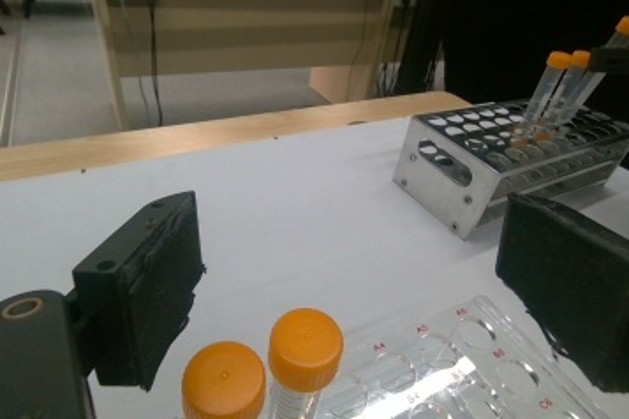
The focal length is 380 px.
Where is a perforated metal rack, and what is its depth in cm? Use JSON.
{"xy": [473, 159], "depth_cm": 31.0}
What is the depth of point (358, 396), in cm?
14.8
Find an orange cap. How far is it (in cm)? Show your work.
Location: (222, 386)
Endpoints: (182, 380), (265, 380)
Span in the image = 265 - 182 = 83 px
Real span ≈ 2.0 cm
Depth = focal length × real span / span in the image = 380 × 2.0 / 83 = 9.2 cm
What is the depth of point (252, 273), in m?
0.280
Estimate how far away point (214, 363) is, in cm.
9.8
